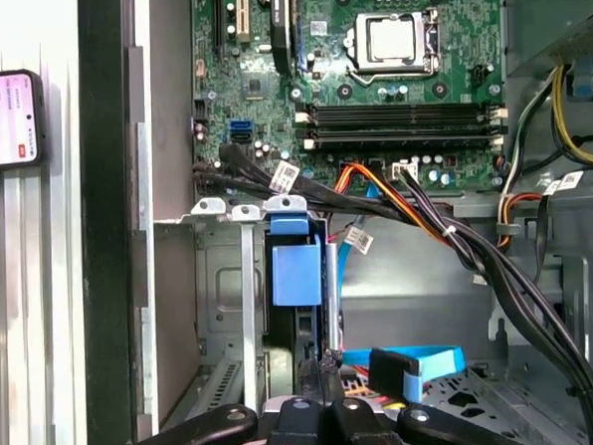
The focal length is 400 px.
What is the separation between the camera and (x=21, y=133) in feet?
1.043

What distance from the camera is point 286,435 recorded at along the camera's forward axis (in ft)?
0.308

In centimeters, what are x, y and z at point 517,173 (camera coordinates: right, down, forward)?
(17.1, -3.8, 30.4)

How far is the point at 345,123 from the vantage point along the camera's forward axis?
30.4cm

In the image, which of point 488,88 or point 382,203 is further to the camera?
point 488,88

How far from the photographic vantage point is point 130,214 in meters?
0.159

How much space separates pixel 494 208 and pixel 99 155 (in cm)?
28.7

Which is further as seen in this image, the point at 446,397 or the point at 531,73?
the point at 531,73

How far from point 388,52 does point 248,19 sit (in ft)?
0.365

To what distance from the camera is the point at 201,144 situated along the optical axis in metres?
0.311

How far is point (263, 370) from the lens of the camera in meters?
0.178

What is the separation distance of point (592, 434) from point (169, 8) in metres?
0.347

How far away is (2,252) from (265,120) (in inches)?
9.92

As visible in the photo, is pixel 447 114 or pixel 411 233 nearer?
pixel 447 114

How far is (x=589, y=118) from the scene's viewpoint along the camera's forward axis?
1.051 ft

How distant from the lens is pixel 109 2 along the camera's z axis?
6.10 inches

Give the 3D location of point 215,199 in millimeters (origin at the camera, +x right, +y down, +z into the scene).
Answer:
(-35, -10, 171)

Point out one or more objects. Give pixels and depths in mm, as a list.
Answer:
- phone [7,117]: 318 mm
